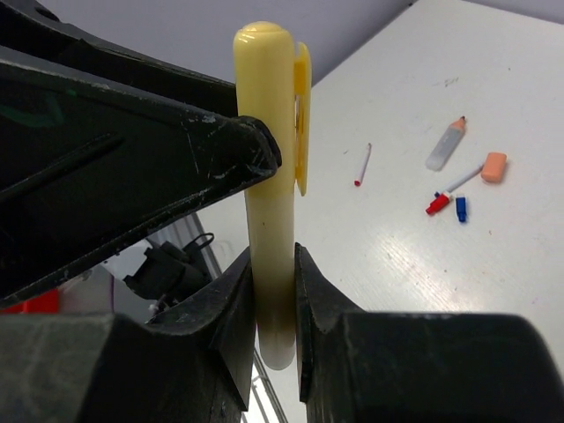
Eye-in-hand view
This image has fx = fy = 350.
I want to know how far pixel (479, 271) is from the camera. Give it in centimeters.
42.6

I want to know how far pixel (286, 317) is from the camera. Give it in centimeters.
11.9

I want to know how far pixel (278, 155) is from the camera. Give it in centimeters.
8.9

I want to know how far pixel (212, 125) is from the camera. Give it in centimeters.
7.8

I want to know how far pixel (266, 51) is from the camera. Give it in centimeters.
8.0

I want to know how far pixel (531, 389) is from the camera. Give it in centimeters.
2.9

